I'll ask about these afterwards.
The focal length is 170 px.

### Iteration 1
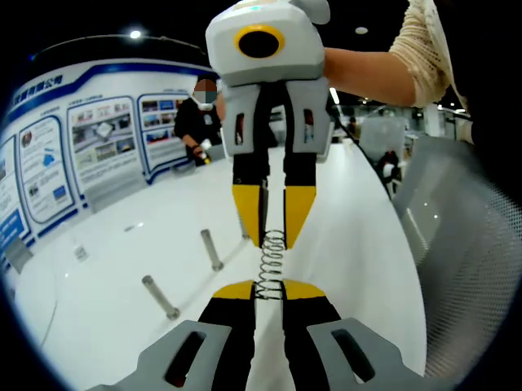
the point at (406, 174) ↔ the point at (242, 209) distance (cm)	38.3
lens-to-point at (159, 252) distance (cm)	25.8
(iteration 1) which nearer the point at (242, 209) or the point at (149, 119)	point at (242, 209)

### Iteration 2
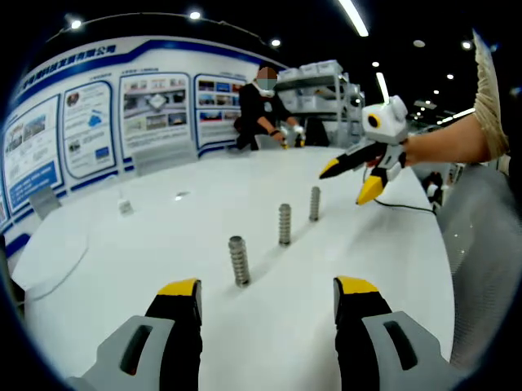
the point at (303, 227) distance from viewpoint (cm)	27.0
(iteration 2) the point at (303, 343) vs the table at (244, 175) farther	table at (244, 175)
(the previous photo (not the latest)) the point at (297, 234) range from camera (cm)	11.6
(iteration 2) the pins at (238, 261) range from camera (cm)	15.8
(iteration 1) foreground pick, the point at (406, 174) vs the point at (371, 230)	point at (371, 230)
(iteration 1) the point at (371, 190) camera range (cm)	37.5
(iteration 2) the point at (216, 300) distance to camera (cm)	14.6
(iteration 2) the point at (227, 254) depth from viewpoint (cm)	21.6
